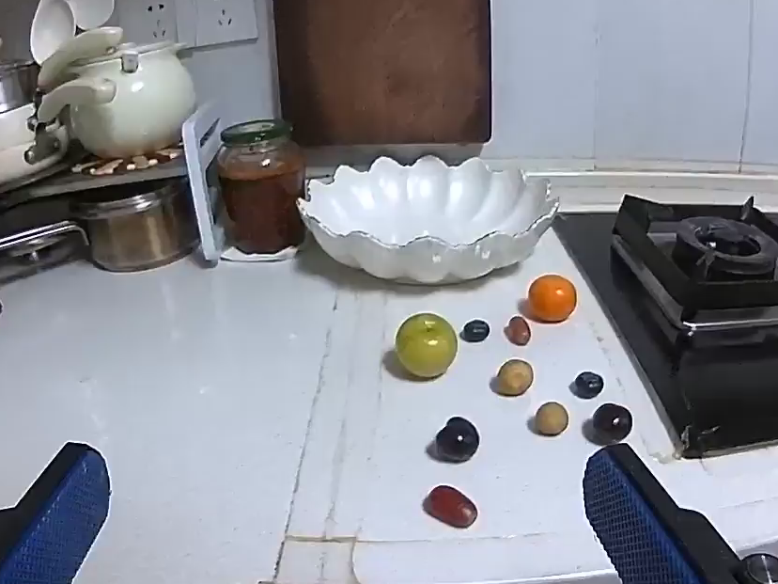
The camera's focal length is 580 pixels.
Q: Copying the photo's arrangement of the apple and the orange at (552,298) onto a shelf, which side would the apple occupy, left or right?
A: left
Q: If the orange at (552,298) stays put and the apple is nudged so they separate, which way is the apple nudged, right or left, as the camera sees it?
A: left
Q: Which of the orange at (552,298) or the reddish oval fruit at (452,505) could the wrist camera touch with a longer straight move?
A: the orange
